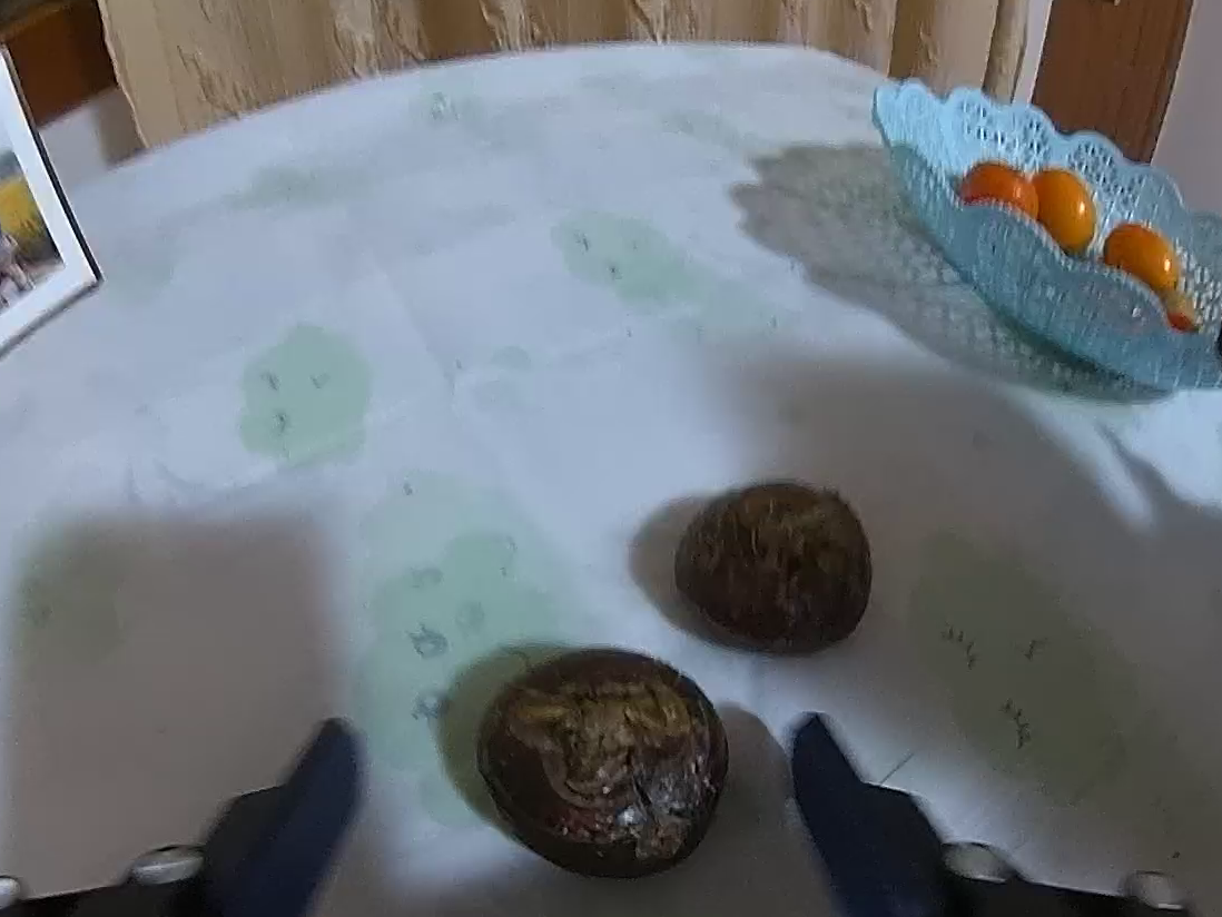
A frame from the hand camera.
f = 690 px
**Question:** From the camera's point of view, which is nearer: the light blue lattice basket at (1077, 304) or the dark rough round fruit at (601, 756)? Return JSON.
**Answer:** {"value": "dark rough round fruit"}

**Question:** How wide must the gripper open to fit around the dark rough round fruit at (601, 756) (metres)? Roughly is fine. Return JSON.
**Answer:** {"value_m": 0.04}

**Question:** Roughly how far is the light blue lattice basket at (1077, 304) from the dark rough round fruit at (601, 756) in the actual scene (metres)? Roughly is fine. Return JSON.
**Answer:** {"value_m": 0.19}

